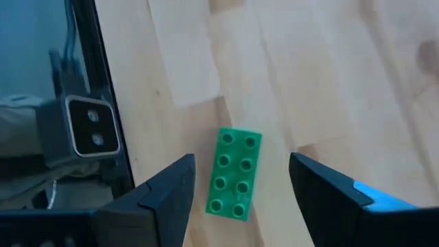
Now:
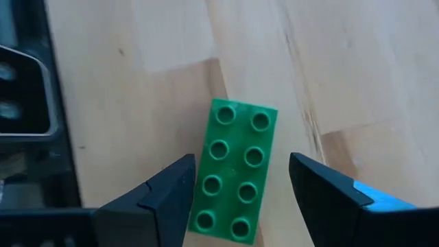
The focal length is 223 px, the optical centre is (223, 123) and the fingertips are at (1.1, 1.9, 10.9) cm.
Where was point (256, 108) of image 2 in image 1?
[247, 134]
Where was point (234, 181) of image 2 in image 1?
[233, 180]
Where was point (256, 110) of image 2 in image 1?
[247, 135]
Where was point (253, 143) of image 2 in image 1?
[245, 156]
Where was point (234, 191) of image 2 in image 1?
[234, 187]
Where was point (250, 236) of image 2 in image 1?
[244, 215]
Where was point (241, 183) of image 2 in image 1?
[238, 182]
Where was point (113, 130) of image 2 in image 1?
[155, 147]
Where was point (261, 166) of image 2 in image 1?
[250, 170]
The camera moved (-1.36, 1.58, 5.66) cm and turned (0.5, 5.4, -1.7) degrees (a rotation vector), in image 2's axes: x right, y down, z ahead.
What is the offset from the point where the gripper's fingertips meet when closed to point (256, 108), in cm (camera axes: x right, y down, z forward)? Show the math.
Match in image 1: (247, 134)
Lens distortion: small
Corrected for the turn = (247, 134) rotated by (-0.5, -5.4, 1.7) degrees = (226, 136)
Shift in x = 226 − 256 = -30 px
Pixels from centre = 226 − 223 = 3 px
Depth = (focal length × move right − pixels from centre × move ahead) / shift = (223 × (-1.36) − 3 × 5.66) / (-30) = (-303.28 − 16.98) / (-30) = -320.26 / (-30) = 10.7 cm
Right of the camera = (x − centre x) × depth / focal length = (256 − 223) × 10.7 / 223 = 1.6 cm
Down from the camera = (y − centre y) × depth / focal length = (108 − 123) × 10.7 / 223 = -0.7 cm
From the fingertips = (right, down, depth) − fingertips = (1.6, -0.7, 10.7) − (1.1, 1.9, 10.9) = (0.5, -2.6, -0.2) cm
Between the fingers? no
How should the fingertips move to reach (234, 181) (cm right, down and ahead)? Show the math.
Match in image 1: (233, 180)
Lens distortion: small
Corrected for the turn = (233, 180) rotated by (-0.5, -5.4, 1.7) degrees = (210, 182)
Shift in x = 210 − 234 = -24 px
Pixels from centre = 210 − 223 = -13 px
Depth = (focal length × move right − pixels from centre × move ahead) / shift = (223 × (-1.36) − (-13) × 5.66) / (-24) = (-303.28 − (-73.58)) / (-24) = -229.7 / (-24) = 9.6 cm
Right of the camera = (x − centre x) × depth / focal length = (234 − 223) × 9.6 / 223 = 0.5 cm
Down from the camera = (y − centre y) × depth / focal length = (181 − 123) × 9.6 / 223 = 2.5 cm
From the fingertips = (right, down, depth) − fingertips = (0.5, 2.5, 9.6) − (1.1, 1.9, 10.9) = (-0.6, 0.6, -1.3) cm
Between the fingers? yes
